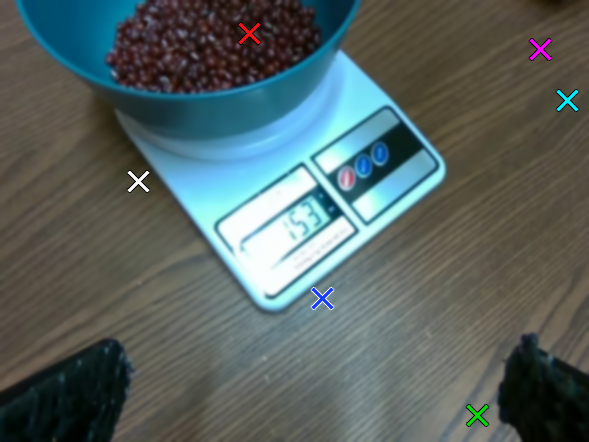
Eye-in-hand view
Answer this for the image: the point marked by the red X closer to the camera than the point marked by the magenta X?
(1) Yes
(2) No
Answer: 1
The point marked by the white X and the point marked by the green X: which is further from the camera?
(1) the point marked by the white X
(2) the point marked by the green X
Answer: 1
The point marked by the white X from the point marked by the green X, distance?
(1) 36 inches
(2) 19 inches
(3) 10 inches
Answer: 3
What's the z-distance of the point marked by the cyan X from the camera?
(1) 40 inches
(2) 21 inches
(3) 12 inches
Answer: 3
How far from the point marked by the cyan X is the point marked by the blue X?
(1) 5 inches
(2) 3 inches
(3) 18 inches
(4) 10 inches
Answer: 4
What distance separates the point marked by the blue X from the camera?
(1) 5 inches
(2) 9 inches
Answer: 2
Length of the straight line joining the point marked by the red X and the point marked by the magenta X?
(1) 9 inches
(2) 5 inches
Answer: 1
